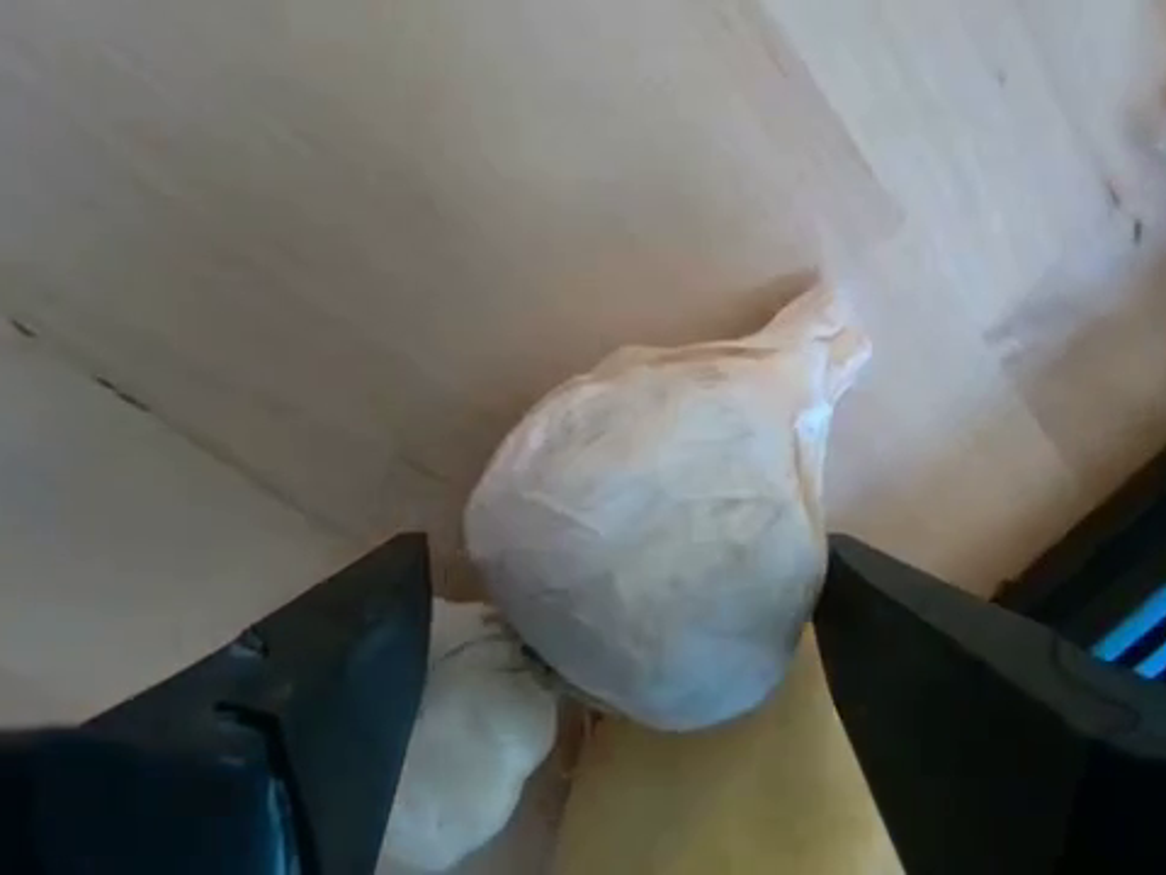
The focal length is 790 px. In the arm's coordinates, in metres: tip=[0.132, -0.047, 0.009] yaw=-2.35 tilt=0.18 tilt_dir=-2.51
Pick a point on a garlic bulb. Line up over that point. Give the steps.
Garlic bulb: pixel (659, 560)
Going straight down, the gripper lands at: (635, 567)
Offset right in the picture: about -0.003 m
Offset up in the picture: about 0.011 m
Picture right, in the arm's axes = (cos(yaw), sin(yaw)) = (cos(-2.35), sin(-2.35)) = (-0.703, -0.711)
Picture up, in the arm's axes = (-sin(yaw), cos(yaw)) = (0.711, -0.703)
Move = offset right * picture right + offset up * picture up = -0.003 * (-0.703, -0.711) + 0.011 * (0.711, -0.703) = (0.010, -0.006) m
Target = tip + move = (0.132, -0.047) + (0.010, -0.006) = (0.142, -0.053) m
Length of the move = sqrt(0.010^2 + (-0.006)^2) = 0.012 m
Lined up to begin with (within 0.02 m)? 0.012 < 0.02, so yes
